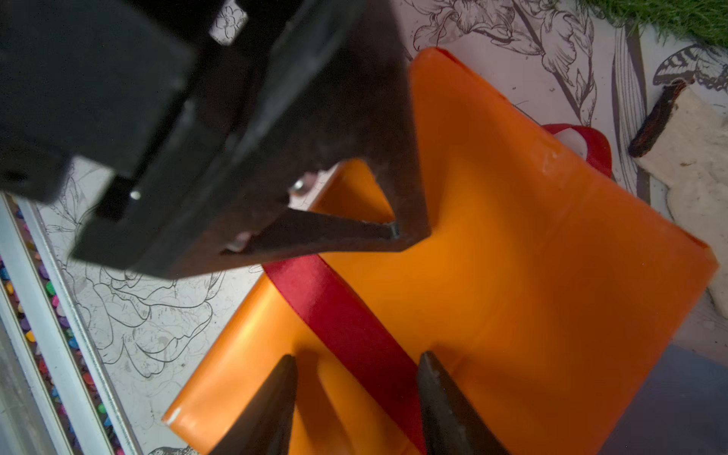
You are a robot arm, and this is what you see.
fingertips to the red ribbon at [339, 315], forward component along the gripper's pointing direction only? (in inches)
0.3 inches
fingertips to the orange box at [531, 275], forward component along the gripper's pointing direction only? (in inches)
0.6 inches
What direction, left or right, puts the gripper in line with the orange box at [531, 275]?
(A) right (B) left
A
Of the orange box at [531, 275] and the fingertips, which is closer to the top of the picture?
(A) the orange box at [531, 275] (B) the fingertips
A
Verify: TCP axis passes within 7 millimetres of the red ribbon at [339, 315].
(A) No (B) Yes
A
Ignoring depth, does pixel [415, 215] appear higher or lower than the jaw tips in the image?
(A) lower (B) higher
B
